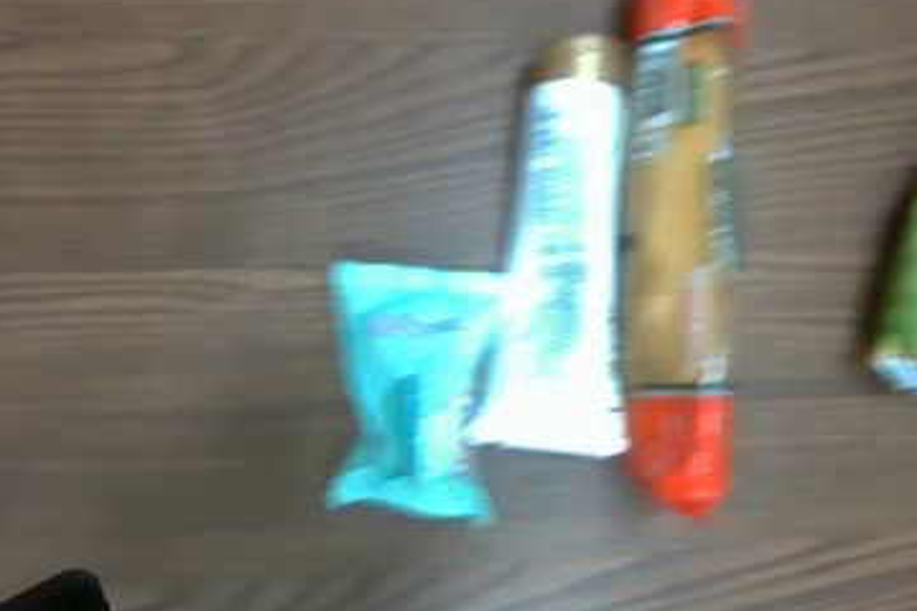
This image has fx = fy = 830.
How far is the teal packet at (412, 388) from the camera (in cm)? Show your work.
Real span ≈ 12.4 cm
Endpoints: (407, 512), (417, 268)
Apparent span = √((417 - 407)² + (512 - 268)²) = 244 px
Distance = focal length · real span / apparent span = 830 · 12.4 / 244 = 42.2 cm
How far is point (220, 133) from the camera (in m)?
0.436
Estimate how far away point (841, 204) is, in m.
0.482
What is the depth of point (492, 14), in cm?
46.1
